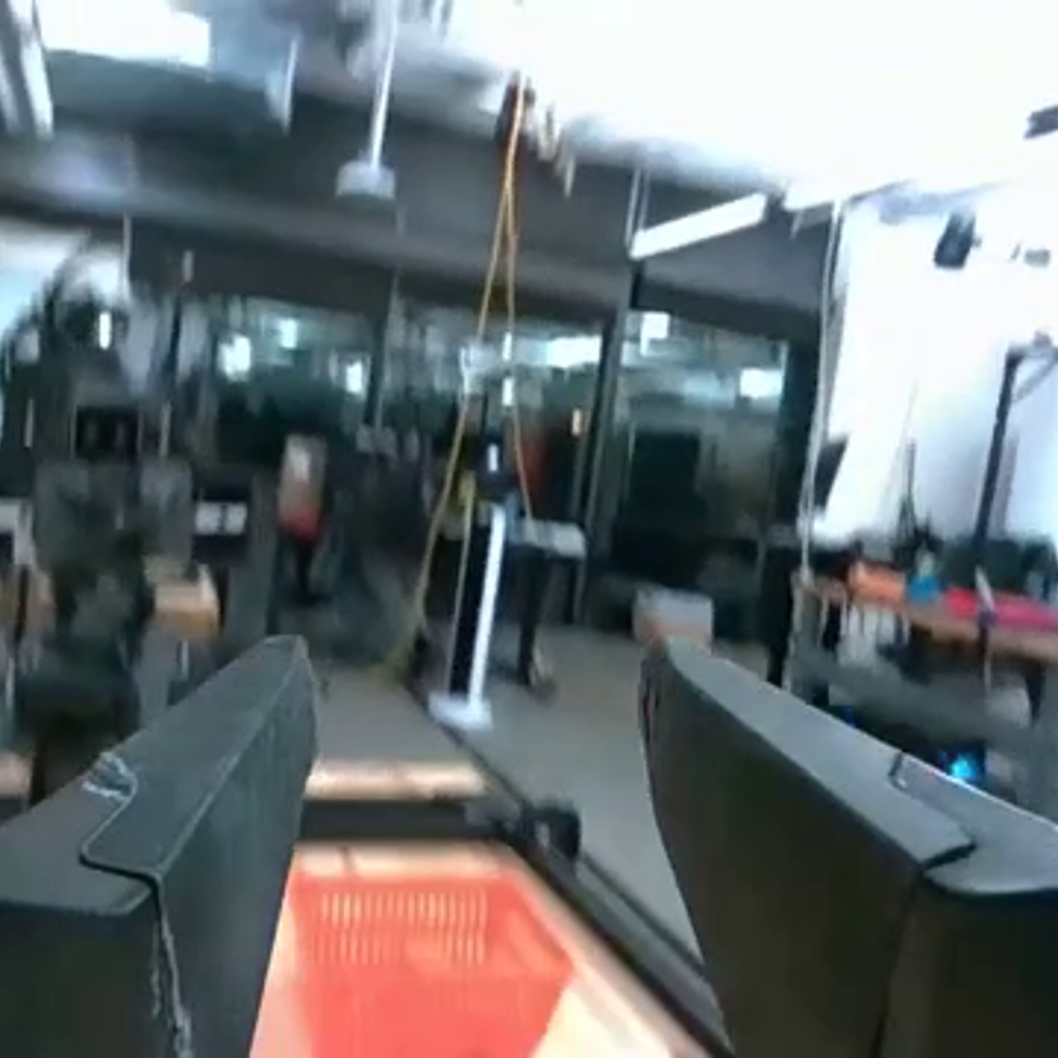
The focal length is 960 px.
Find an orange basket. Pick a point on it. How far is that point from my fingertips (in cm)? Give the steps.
Where the fingertips would meet: pixel (494, 684), depth ≈ 10.9 cm
Orange basket: pixel (436, 959), depth ≈ 60.9 cm
Forward = object depth - fingertip depth = 60.9 - 10.9 = 50.0 cm
Right of the fingertips ≈ 1.2 cm
Down from the fingertips ≈ 26.1 cm
Distance = √(forward² + right² + down²) = √(50.0² + 1.2² + 26.1²) = 56.4 cm
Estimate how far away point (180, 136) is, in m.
4.011
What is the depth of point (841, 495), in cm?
467.5
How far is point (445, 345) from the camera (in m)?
4.571
